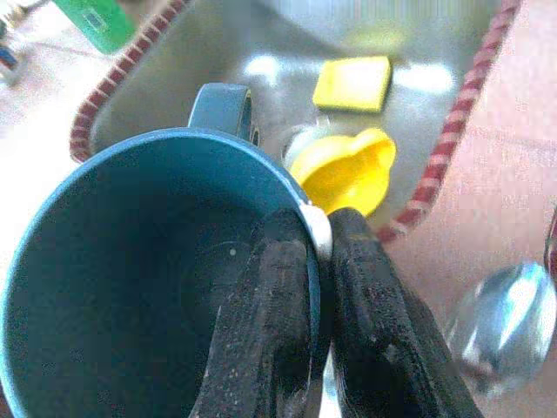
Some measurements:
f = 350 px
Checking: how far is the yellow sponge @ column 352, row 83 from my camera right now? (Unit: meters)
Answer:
Depth: 0.456 m.
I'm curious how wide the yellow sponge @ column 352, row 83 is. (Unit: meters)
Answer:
My estimate is 0.096 m.
